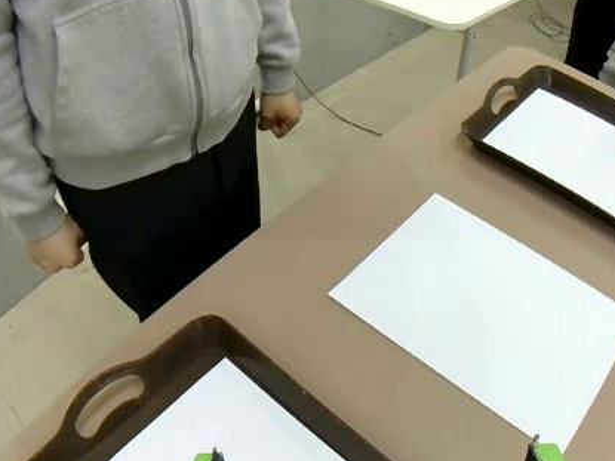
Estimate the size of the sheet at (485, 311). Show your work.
Real size ≈ 29.3 cm
Endpoints: (384, 243), (598, 386)
Apparent size = √((598 - 384)² + (386 - 243)²) = 257 px
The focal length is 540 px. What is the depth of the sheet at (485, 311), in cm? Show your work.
Distance from the camera = focal length × real size / apparent size = 540 × 29.3 / 257 = 61.6 cm
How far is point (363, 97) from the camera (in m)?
2.252
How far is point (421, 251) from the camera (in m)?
0.623
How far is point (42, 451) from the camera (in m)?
0.434
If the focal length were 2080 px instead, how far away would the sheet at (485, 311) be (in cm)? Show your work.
Distance from the camera = focal length × real size / apparent size = 2080 × 29.3 / 257 = 237.1 cm
